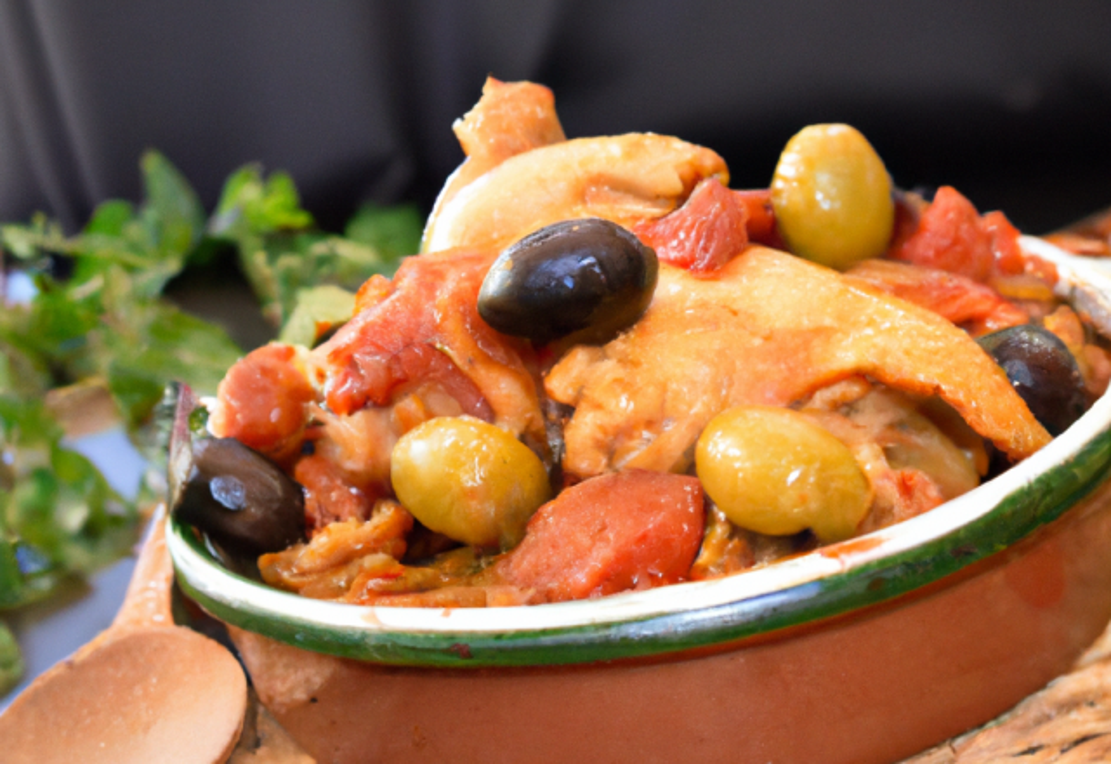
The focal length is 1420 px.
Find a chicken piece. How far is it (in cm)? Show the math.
Pixel: (768, 362)
Endpoints: (549, 375), (979, 348)
Span in the image = √((979 − 549)² + (375 − 348)²) = 431 px
Physical span ≈ 6.8 cm
Depth = focal length × physical span / span in the image = 1420 × 6.8 / 431 = 22.4 cm
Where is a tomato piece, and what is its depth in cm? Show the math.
Pixel: (429, 346)
Endpoints: (342, 327), (530, 372)
Span in the image = √((530 − 342)² + (372 − 327)²) = 193 px
Physical span ≈ 3.2 cm
Depth = focal length × physical span / span in the image = 1420 × 3.2 / 193 = 23.5 cm
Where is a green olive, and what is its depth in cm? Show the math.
Pixel: (782, 474)
Endpoints: (700, 438), (867, 511)
Span in the image = √((867 − 700)² + (511 − 438)²) = 182 px
Physical span ≈ 2.7 cm
Depth = focal length × physical span / span in the image = 1420 × 2.7 / 182 = 21.1 cm
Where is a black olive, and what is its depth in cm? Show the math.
Pixel: (570, 283)
Endpoints: (479, 301), (658, 264)
Span in the image = √((658 − 479)² + (301 − 264)²) = 183 px
Physical span ≈ 2.8 cm
Depth = focal length × physical span / span in the image = 1420 × 2.8 / 183 = 21.7 cm
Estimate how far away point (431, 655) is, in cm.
19.4
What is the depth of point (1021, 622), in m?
0.205
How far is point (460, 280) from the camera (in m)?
0.235
